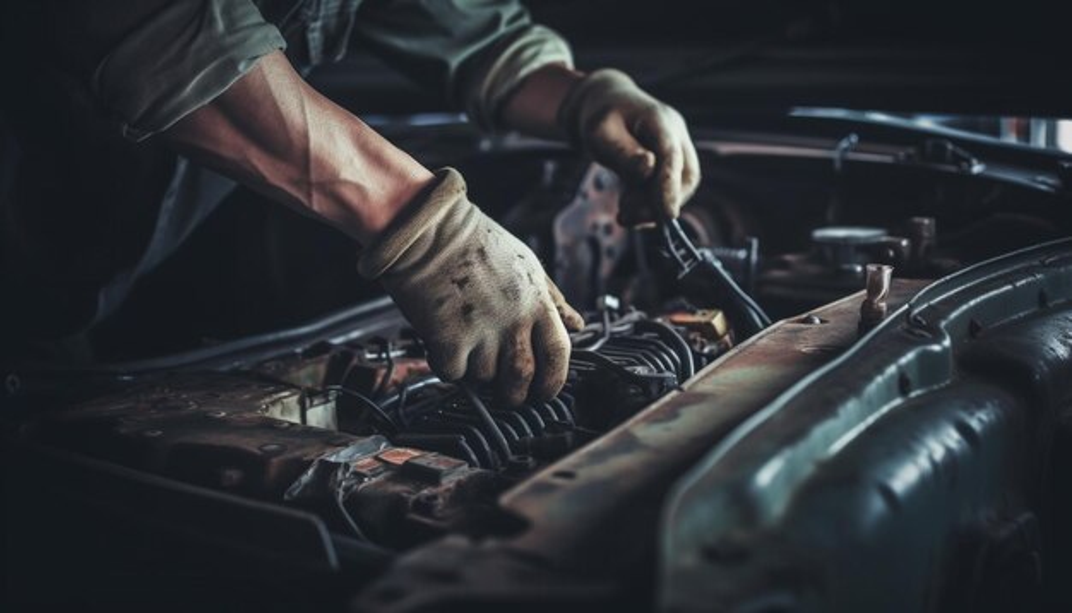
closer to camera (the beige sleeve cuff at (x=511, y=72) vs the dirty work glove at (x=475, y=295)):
dirty work glove
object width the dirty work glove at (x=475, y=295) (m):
0.10
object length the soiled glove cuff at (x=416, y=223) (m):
0.09
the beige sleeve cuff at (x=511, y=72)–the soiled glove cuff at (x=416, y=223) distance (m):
0.43
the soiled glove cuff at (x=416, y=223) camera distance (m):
1.01
